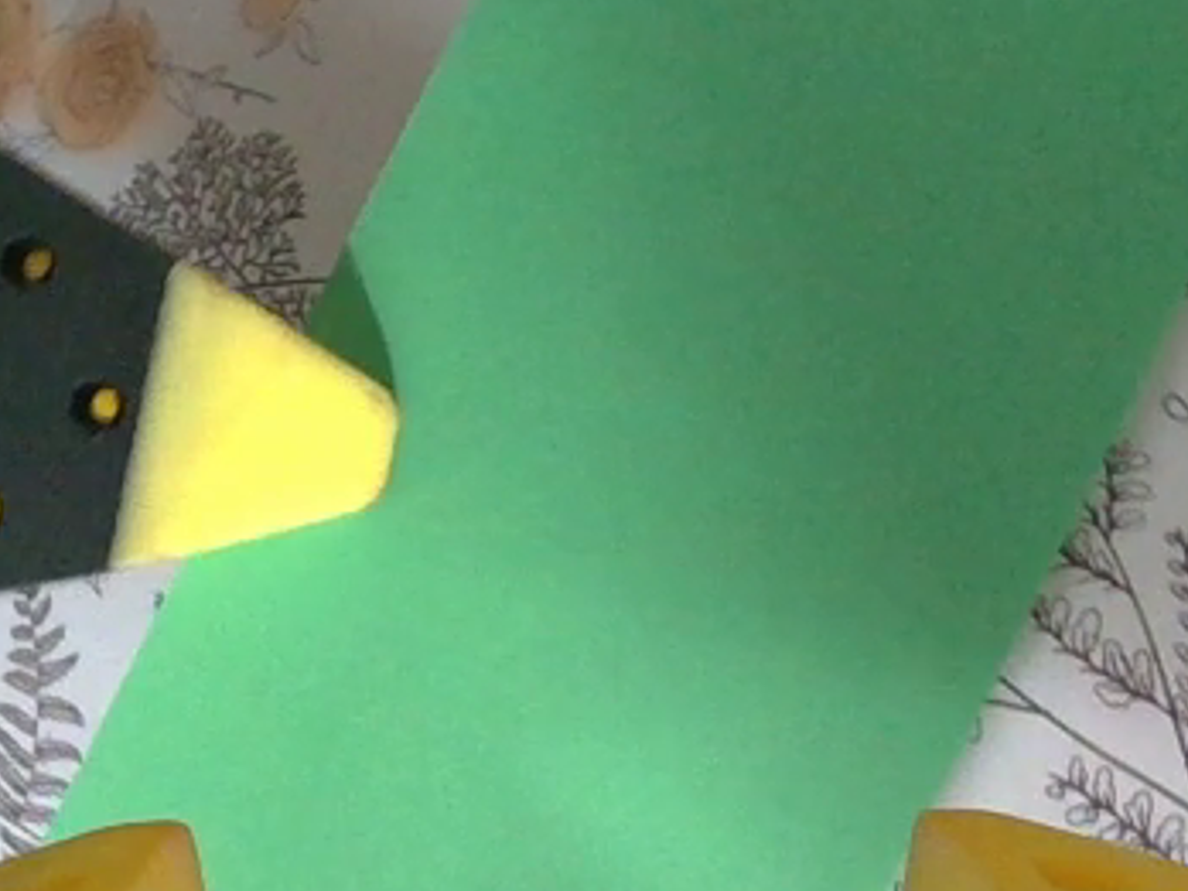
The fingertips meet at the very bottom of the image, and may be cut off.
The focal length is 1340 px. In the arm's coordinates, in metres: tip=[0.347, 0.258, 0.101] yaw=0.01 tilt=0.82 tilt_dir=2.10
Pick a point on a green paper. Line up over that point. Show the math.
Green paper: at (783, 237)
Spot straight below the gripper: (871, 804)
Gap right in the image: about -0.004 m
Gap up in the image: about 0.074 m
Image right, in the arm's axes = (cos(yaw), sin(yaw)) = (cos(0.01), sin(0.01)) = (1.000, 0.010)
Image up, in the arm's axes = (-sin(yaw), cos(yaw)) = (-0.010, 1.000)
Move = gap right * image right + gap up * image up = -0.004 * (1.000, 0.010) + 0.074 * (-0.010, 1.000) = (-0.005, 0.074) m
New position = tip + move = (0.347, 0.258) + (-0.005, 0.074) = (0.342, 0.332) m
Distance to move = sqrt((-0.005)^2 + 0.074^2) = 0.074 m
Lined up already (within 0.02 m)? 0.074 >= 0.02, so no
